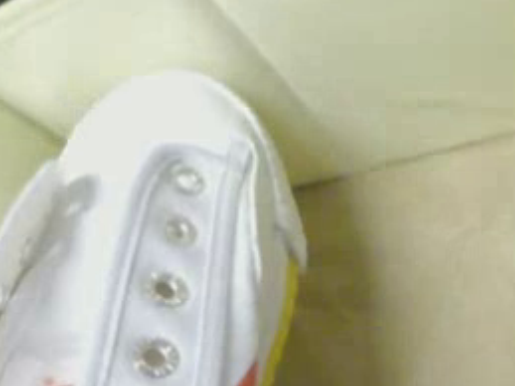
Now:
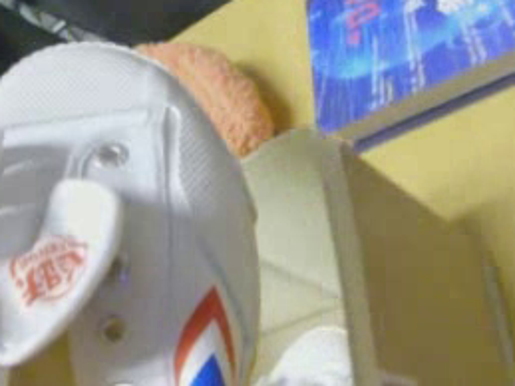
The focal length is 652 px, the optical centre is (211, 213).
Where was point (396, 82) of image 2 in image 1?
out of view
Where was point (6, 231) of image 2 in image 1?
moved
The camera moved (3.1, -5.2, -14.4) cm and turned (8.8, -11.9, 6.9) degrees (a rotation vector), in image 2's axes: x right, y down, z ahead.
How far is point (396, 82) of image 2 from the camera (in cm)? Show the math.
In image 1: out of view, so can't triangulate
Depth ≈ 42.3 cm
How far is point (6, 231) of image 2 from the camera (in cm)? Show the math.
In image 1: it moved, so can't triangulate
Depth ≈ 15.0 cm
